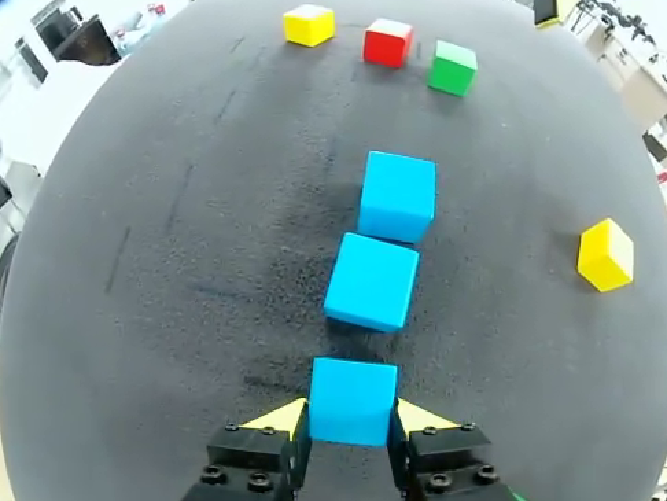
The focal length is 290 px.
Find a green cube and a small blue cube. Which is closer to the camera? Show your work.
Green cube: pixel (454, 66), depth ≈ 14.2 cm
Small blue cube: pixel (352, 393), depth ≈ 9.5 cm
Compare the depths: 9.5 < 14.2
Answer: small blue cube
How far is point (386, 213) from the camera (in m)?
0.12
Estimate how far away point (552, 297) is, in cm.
13.8
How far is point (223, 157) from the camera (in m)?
0.15
